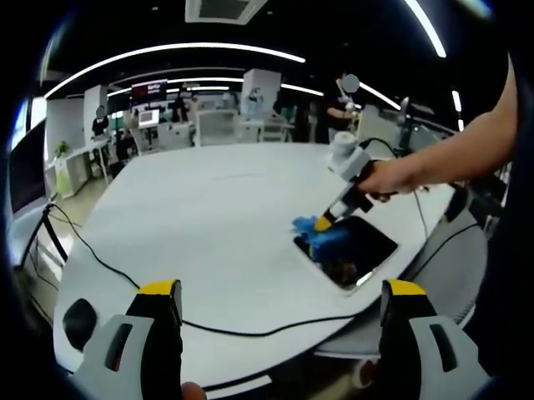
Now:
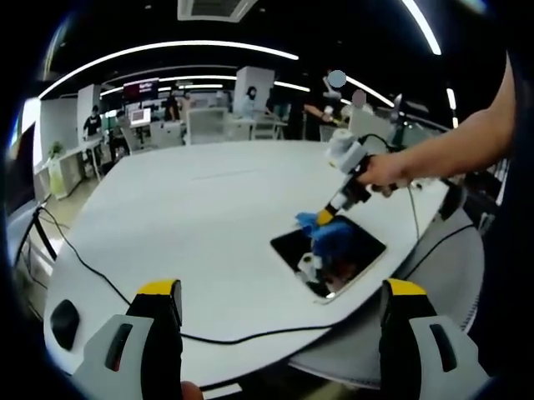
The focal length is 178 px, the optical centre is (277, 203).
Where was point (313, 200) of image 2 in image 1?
[327, 201]
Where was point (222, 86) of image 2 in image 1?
[228, 88]
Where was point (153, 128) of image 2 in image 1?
[161, 129]
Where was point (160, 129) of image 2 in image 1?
[169, 130]
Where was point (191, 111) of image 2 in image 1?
[201, 113]
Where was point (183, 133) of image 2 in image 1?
[192, 135]
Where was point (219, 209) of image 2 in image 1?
[238, 209]
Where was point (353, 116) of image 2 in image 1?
[362, 119]
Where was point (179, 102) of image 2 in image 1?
[187, 103]
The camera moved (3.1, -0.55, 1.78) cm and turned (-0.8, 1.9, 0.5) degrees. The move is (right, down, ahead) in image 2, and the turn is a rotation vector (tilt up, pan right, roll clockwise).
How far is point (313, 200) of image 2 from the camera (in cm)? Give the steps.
In image 1: (327, 201)
Lens distortion: small
With the camera's turn undone = (327, 201) rotated by (0.8, -1.9, -0.5) degrees = (321, 198)
Parallax in x = 321 - 313 = 8 px, too small to triangulate
Depth by eye ≈ 51.4 cm
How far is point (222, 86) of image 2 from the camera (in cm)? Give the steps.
In image 1: (228, 88)
Lens distortion: too large to triangulate
Depth by eye ≈ 384.3 cm
